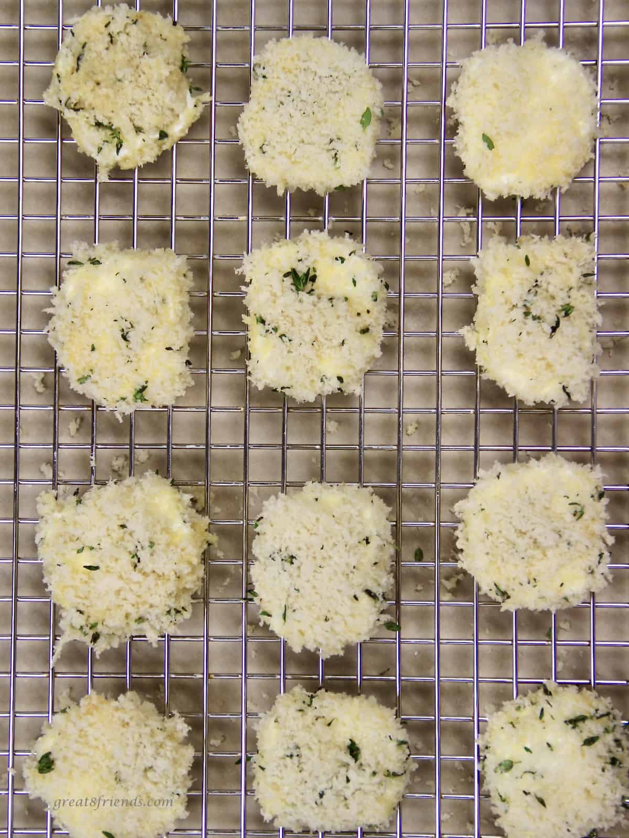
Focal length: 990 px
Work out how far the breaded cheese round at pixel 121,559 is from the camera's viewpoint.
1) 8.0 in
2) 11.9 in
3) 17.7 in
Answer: 2
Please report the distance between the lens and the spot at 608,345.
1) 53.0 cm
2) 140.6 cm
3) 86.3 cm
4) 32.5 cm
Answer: 4
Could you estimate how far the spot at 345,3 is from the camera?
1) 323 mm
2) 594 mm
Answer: 1
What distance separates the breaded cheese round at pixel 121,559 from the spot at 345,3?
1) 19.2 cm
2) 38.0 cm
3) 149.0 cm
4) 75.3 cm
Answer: 1
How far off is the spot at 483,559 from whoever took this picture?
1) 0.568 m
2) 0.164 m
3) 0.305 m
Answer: 3
